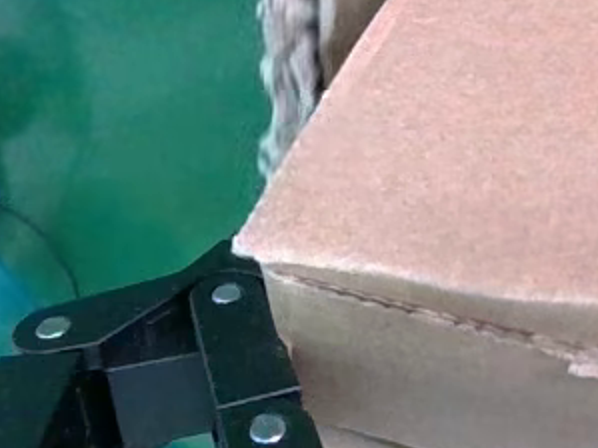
Under 10 centimetres from the camera, the spot at pixel (303, 5)? no
distance from camera to the spot at pixel (27, 385)? Round it. approx. 11 centimetres
Which has the lower depth value, the spot at pixel (305, 221) or the spot at pixel (323, 5)? the spot at pixel (305, 221)
